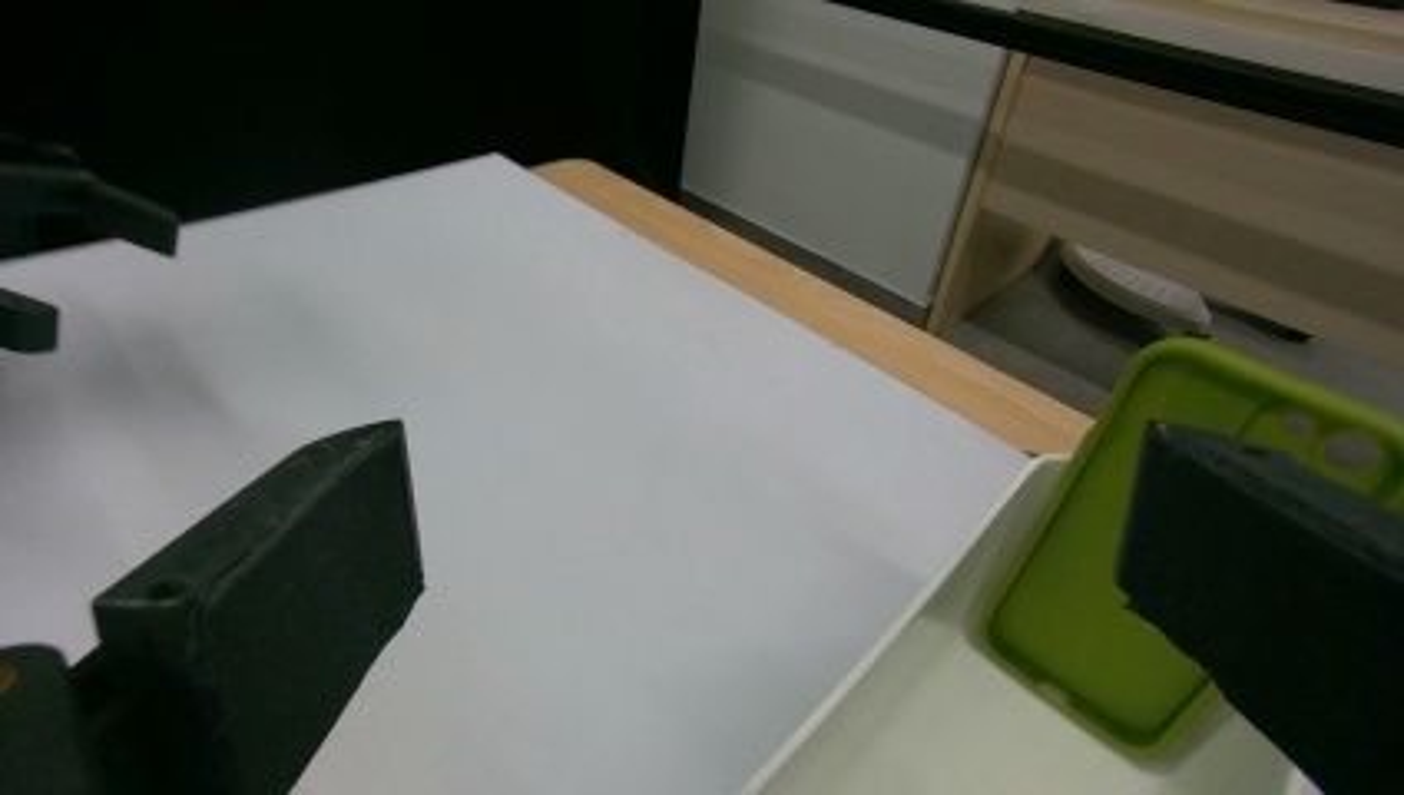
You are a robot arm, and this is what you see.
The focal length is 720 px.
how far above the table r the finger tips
7.4 inches
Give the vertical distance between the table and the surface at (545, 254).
0.0 inches
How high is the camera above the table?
10.2 inches
